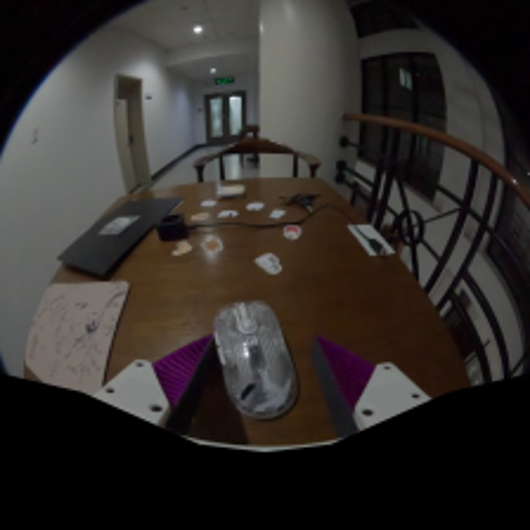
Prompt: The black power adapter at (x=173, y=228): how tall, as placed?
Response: 3.2 centimeters

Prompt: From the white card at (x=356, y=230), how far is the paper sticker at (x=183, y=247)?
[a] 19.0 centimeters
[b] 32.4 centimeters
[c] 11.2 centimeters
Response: [b] 32.4 centimeters

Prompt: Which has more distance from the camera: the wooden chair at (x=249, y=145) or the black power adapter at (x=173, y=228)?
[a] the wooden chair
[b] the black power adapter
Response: [a] the wooden chair

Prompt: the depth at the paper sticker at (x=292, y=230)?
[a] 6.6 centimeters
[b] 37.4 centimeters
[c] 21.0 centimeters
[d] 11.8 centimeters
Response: [b] 37.4 centimeters

